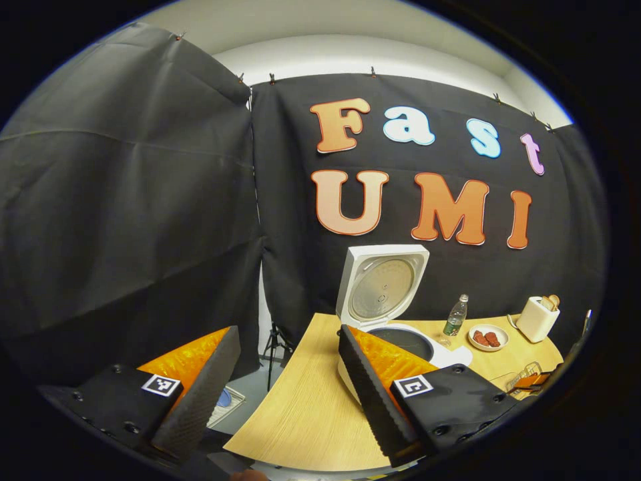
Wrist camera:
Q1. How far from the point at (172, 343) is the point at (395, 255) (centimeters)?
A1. 66.9 cm

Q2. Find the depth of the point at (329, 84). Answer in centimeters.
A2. 80.1 cm

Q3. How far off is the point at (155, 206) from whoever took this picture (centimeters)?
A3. 41.3 cm

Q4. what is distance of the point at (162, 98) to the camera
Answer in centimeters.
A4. 35.2 cm

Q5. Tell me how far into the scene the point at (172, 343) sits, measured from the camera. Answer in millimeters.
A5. 445 mm

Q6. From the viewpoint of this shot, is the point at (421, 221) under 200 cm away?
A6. Yes

